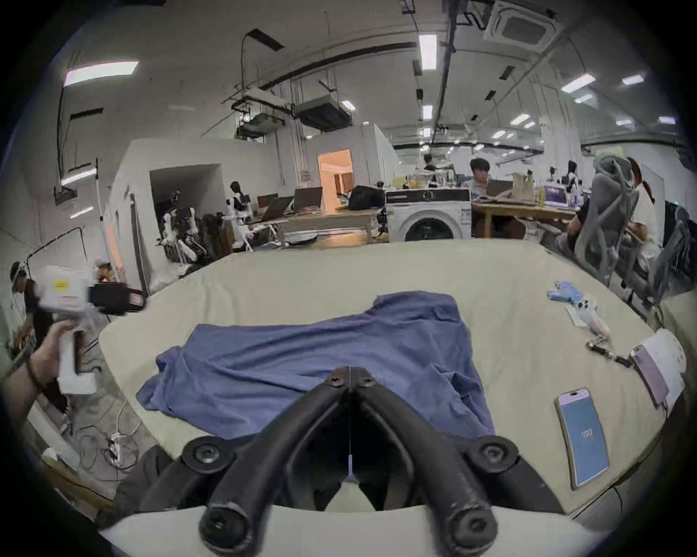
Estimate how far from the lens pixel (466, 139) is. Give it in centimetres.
about 628 centimetres
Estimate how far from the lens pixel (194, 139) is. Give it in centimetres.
about 313 centimetres
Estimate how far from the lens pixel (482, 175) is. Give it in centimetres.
about 172 centimetres
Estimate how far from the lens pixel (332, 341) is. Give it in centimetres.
about 37 centimetres
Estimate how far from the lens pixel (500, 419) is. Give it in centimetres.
about 17 centimetres
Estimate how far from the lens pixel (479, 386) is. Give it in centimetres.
about 21 centimetres
